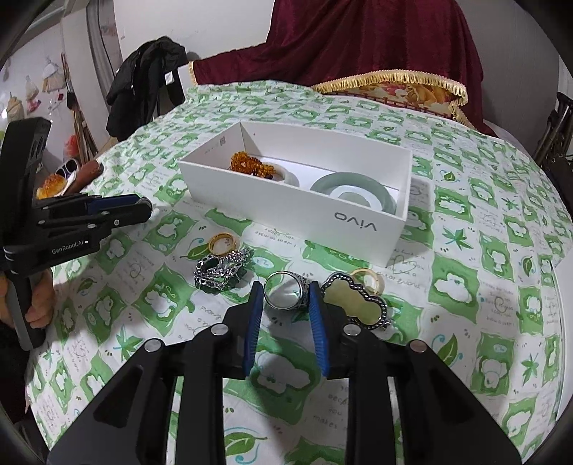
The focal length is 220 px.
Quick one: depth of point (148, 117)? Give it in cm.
79.3 cm or so.
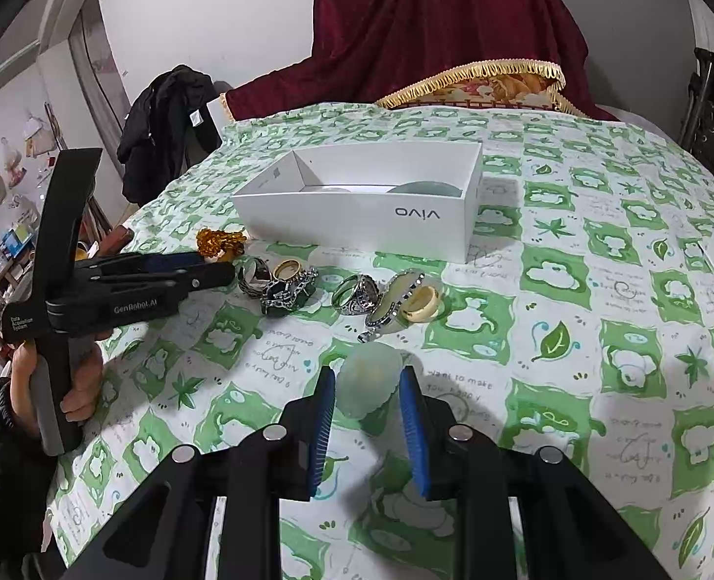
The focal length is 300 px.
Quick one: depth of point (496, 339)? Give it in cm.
13.4 cm or so.
